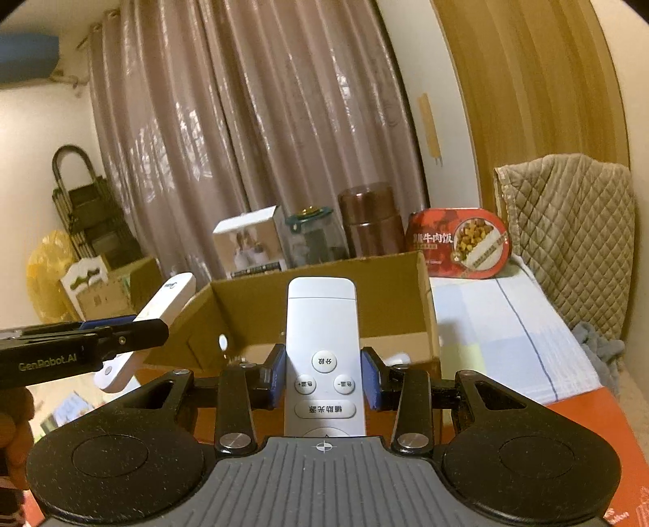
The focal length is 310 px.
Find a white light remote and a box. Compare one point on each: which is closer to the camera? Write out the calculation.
White light remote: at (323, 403), depth ≈ 12.0 cm
Box: at (248, 242), depth ≈ 58.6 cm
Depths: 12.0 < 58.6
Closer: white light remote
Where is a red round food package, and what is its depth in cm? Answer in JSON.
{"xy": [460, 242], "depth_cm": 51.6}
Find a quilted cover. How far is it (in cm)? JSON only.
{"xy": [568, 205], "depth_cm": 47.8}
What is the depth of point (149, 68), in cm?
123.3
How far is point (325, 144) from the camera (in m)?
1.338
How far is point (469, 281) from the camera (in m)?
0.518
